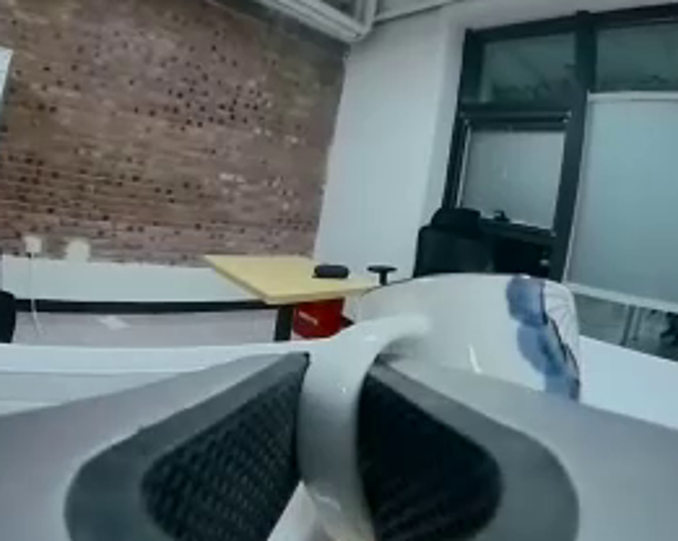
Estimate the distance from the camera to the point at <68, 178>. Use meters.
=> around 2.28m
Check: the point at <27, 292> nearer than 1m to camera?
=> nope
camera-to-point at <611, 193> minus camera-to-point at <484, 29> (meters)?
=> around -0.46m
